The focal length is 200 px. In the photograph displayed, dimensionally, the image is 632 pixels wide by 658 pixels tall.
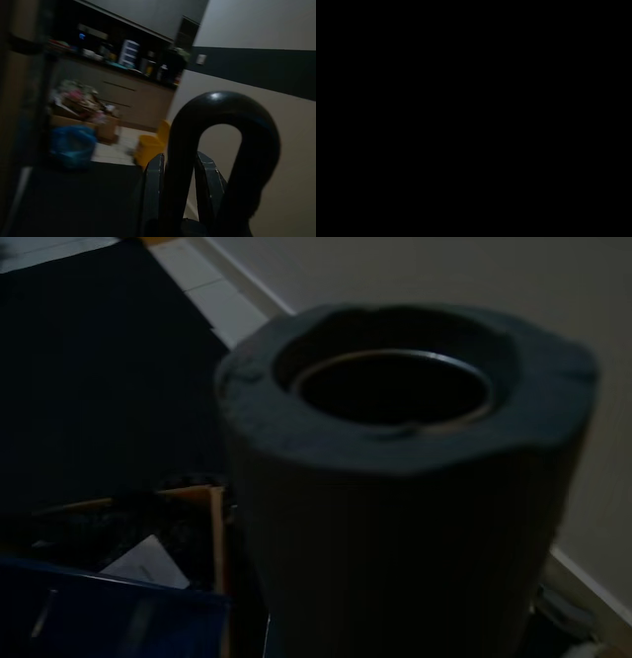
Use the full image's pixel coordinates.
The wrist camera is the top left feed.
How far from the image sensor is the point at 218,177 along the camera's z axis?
0.09 m

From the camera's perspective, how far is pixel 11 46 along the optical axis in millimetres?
580

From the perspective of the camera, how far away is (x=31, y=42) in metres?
0.60

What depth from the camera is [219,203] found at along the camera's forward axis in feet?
0.23

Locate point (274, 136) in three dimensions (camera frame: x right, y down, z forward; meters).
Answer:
(0.028, 0.005, 0.049)

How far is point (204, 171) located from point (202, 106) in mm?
47

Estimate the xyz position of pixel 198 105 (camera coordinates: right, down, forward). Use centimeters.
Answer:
(1.0, -0.3, 5.1)

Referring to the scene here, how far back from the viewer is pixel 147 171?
8.9cm

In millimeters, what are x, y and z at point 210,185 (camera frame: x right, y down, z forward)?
(20, 27, 79)

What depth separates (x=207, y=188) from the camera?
0.08 metres

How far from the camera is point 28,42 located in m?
0.60

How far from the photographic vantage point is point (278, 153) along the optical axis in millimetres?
53

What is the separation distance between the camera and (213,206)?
0.07 meters
